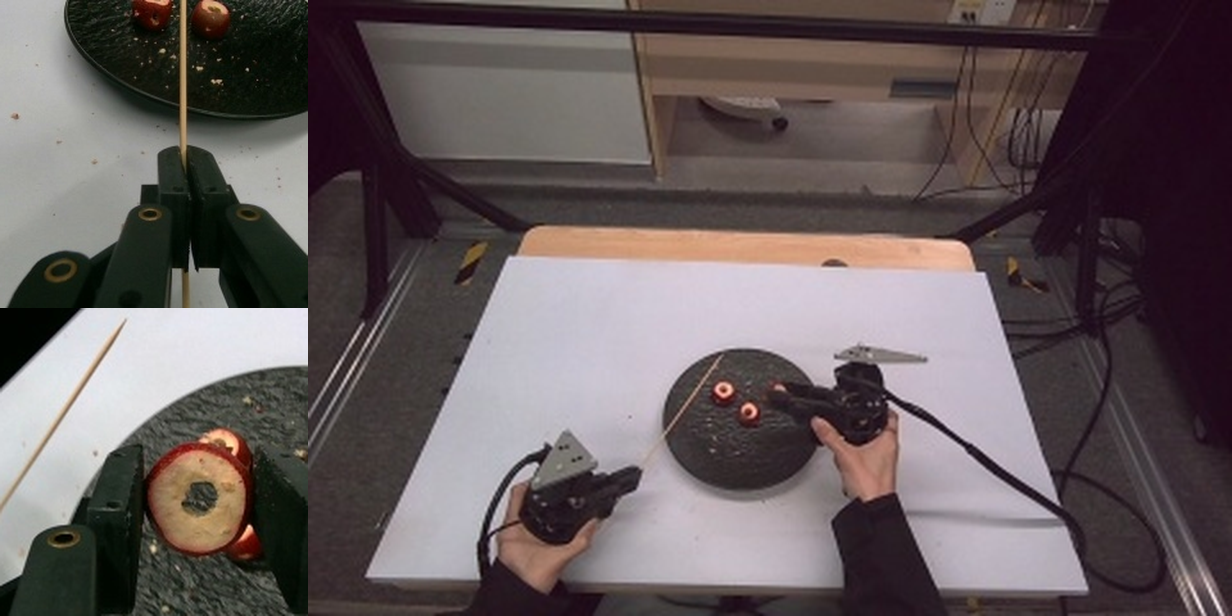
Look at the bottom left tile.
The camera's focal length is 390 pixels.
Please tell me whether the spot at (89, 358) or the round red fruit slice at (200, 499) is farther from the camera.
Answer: the spot at (89, 358)
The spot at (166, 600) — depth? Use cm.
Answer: approx. 19.3 centimetres
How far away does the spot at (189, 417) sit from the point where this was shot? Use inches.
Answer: approx. 10.0 inches
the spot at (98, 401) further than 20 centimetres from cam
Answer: yes
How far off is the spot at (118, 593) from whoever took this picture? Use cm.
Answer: approx. 7.5 centimetres
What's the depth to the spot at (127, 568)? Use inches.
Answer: approx. 2.9 inches
